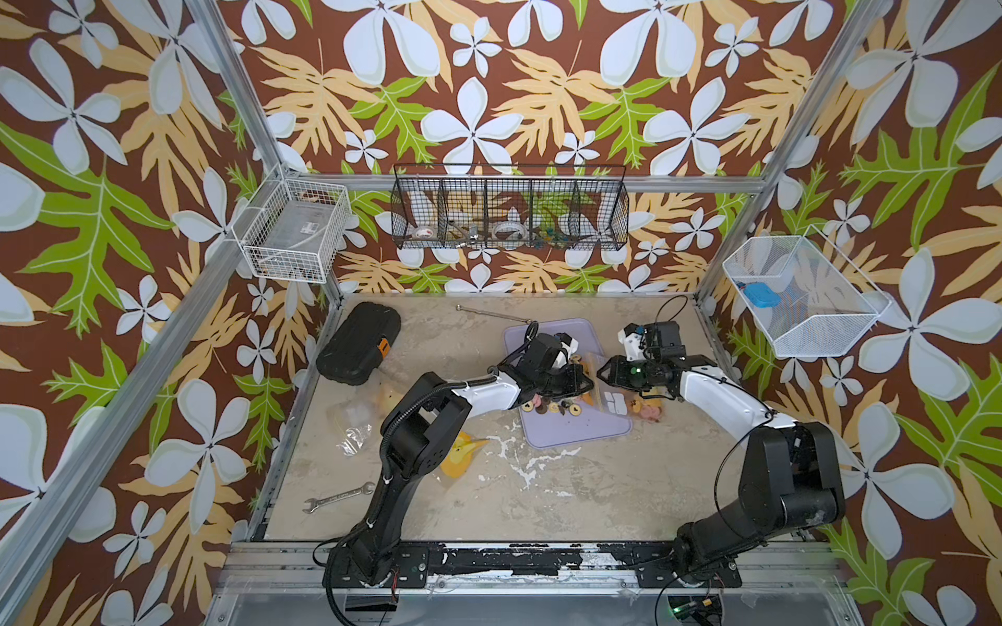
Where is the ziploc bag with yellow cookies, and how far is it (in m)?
(347, 418), 0.926 m
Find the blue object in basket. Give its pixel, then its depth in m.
(760, 294), 0.865 m
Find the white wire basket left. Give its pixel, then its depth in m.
(292, 230), 0.870 m
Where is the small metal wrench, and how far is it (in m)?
(315, 502), 0.827 m
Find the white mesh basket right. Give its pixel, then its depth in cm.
(826, 305), 78.6 cm
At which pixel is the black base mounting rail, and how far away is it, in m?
(654, 564), 0.742 m
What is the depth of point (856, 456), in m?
0.715
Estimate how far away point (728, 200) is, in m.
1.007
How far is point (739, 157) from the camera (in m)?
0.916
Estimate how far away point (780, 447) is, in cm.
45.6
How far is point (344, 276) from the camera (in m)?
1.220
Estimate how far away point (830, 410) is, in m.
0.777
